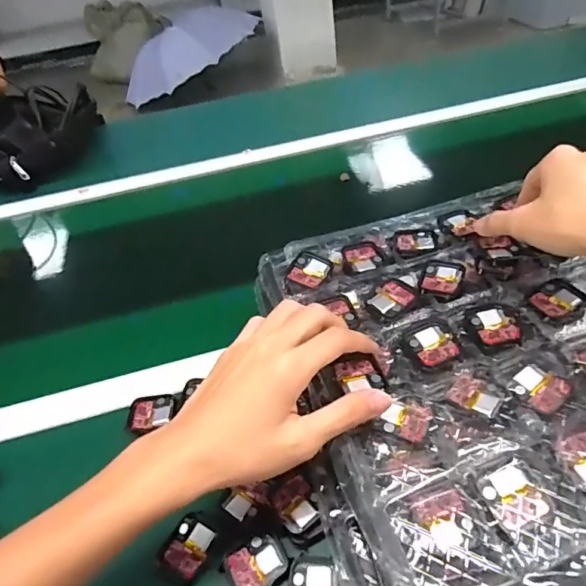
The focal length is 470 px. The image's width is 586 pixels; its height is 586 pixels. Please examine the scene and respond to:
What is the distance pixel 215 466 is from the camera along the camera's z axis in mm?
288

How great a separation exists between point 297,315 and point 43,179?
704 millimetres

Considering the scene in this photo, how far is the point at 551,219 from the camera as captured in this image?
0.325m

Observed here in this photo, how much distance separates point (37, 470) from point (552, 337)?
1.490ft

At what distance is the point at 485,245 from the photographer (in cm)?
44.4

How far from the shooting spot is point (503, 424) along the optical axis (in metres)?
0.323

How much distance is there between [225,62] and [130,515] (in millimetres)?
2780

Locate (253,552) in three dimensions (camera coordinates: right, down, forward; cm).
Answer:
(-2.9, 19.2, 35.1)

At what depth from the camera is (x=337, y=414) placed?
1.024 ft

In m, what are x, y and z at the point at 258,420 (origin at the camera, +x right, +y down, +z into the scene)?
(-0.021, 0.080, 0.299)

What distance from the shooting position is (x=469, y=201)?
502mm

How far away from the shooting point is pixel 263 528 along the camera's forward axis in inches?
14.19

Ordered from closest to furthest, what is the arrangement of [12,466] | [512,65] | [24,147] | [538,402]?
[538,402] → [12,466] → [24,147] → [512,65]

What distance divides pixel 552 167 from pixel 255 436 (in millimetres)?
300

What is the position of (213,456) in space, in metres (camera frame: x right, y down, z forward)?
(-0.048, 0.100, 0.290)

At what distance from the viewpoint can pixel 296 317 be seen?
0.342 meters

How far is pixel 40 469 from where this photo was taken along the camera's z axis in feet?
1.418

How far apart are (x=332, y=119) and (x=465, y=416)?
87.6 cm

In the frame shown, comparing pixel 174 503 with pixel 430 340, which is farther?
pixel 430 340

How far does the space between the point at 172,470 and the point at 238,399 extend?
56mm

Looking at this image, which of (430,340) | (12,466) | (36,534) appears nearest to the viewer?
(36,534)

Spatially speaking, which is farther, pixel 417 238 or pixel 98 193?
pixel 98 193

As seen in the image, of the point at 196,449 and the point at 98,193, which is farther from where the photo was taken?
the point at 98,193
